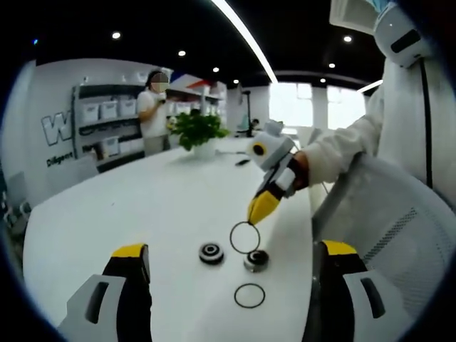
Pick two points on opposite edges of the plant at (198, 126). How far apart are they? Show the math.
Real span ~ 27.8 cm
Edge pixels: (177, 135), (220, 118)
Span in pixels = sqrt((220 - 177)**2 + (135 - 118)**2) = 46 px
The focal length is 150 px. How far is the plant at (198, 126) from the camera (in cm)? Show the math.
Distance = focal length * real span / span in pixels = 150 * 27.8 / 46 = 90.7 cm
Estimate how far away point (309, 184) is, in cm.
27.4
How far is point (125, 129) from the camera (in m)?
2.160
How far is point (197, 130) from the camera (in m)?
0.832
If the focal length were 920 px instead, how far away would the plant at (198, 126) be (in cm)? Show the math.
Distance = focal length * real span / span in pixels = 920 * 27.8 / 46 = 556.0 cm
